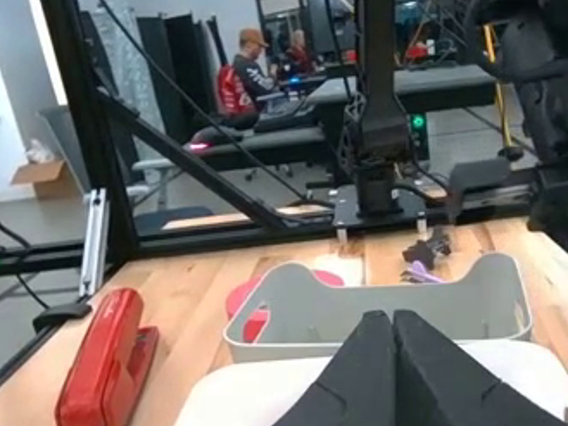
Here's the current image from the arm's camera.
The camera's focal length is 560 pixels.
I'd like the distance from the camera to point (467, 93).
It's about 117.3 centimeters away.
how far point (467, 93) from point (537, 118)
Estimated: 89.2 centimeters.
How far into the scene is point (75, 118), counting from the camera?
76.0 centimeters from the camera.
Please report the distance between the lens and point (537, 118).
About 33.5 centimeters.
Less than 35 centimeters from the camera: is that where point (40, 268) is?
no
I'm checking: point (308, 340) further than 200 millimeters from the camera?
yes
